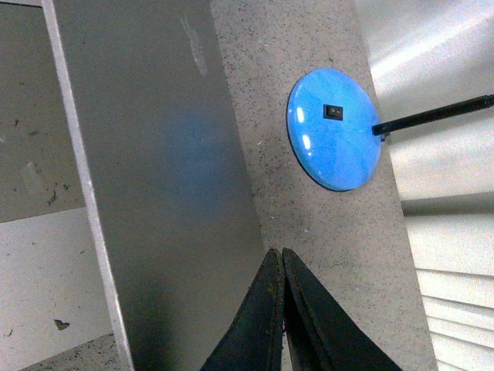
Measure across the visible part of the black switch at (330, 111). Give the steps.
True size ~ 2.0 cm
Opposite edges: (323, 111), (342, 113)
Apparent size = sqrt((342 - 323)**2 + (113 - 111)**2) = 19 px
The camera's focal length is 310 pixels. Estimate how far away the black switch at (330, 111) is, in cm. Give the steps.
Depth = focal length * true size / apparent size = 310 * 2.0 / 19 = 32.6 cm
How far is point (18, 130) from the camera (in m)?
0.183
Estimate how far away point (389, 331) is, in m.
0.357
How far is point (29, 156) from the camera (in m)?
0.184
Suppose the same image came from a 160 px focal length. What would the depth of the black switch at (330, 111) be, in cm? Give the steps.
Depth = focal length * true size / apparent size = 160 * 2.0 / 19 = 16.8 cm
